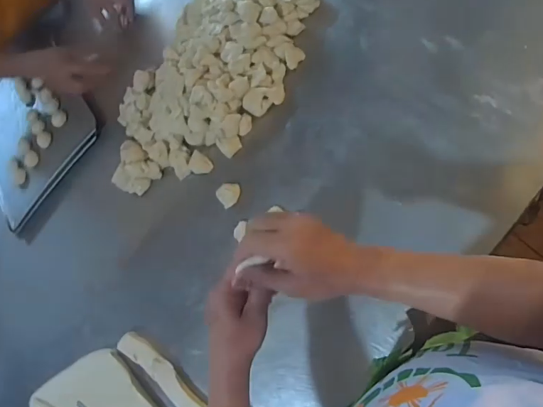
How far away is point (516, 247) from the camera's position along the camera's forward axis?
4.605ft

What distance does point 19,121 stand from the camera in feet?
3.166

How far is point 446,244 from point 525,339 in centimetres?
31.7

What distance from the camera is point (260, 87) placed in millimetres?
788

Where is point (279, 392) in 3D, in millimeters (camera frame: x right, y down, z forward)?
(-1, 314, 680)

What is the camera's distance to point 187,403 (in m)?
0.695

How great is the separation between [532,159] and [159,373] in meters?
0.744

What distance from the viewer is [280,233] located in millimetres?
444

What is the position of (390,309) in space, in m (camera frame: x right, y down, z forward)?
(0.186, 0.176, 0.678)

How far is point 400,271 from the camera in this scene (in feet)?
1.364

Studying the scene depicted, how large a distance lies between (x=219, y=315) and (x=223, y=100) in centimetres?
44.5

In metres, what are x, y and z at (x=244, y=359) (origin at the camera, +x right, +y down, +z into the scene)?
(-0.036, 0.170, 0.458)

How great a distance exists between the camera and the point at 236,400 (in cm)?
45.0

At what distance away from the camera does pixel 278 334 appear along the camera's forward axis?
70.0 centimetres

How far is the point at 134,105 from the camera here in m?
0.851
